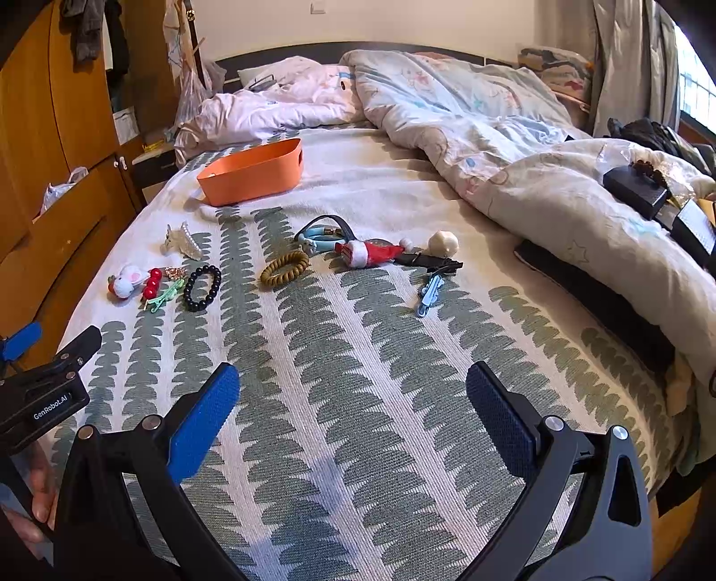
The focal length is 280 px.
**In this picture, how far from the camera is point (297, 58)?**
104.9 centimeters

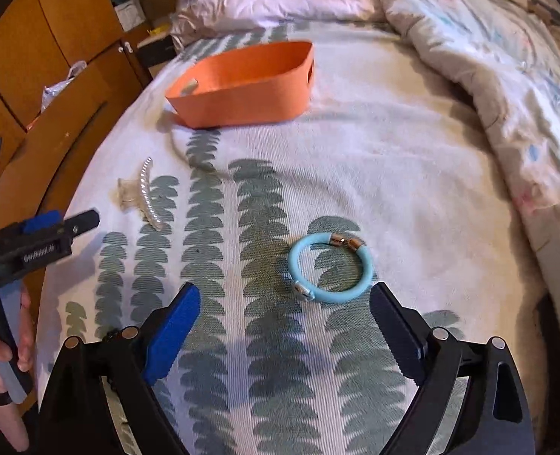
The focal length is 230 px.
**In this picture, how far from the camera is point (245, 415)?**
13.0 centimeters

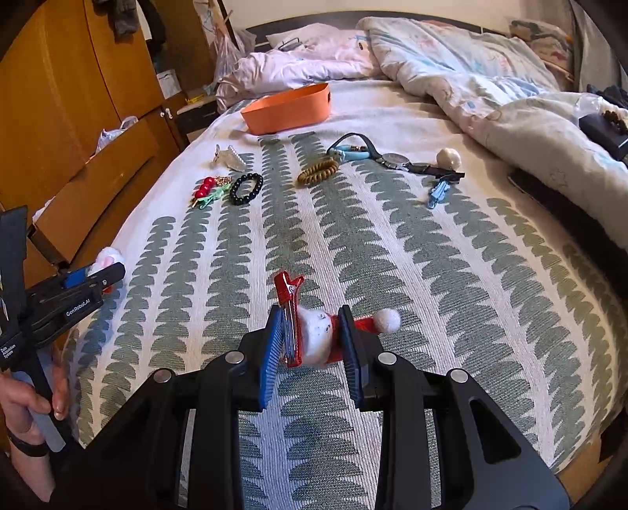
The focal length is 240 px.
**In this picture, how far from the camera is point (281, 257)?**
23.2 centimeters

